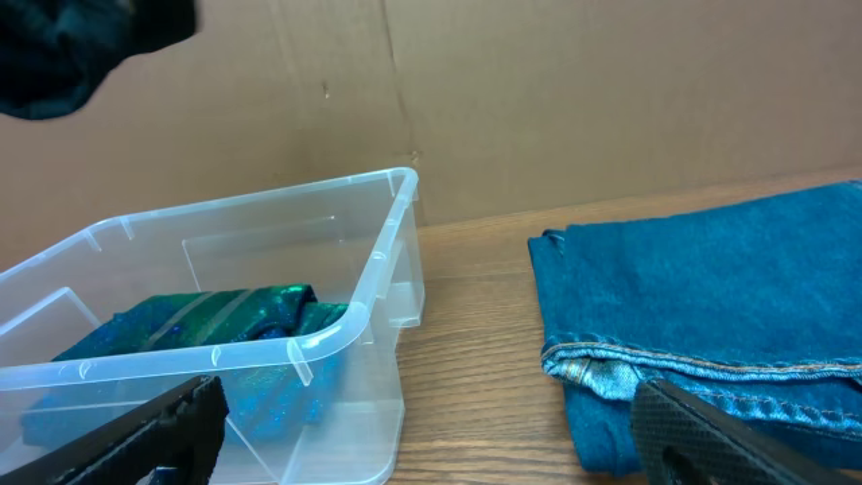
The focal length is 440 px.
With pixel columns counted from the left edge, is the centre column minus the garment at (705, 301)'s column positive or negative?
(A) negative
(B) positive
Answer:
A
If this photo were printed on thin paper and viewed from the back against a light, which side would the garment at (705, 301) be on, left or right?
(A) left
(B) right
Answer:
A
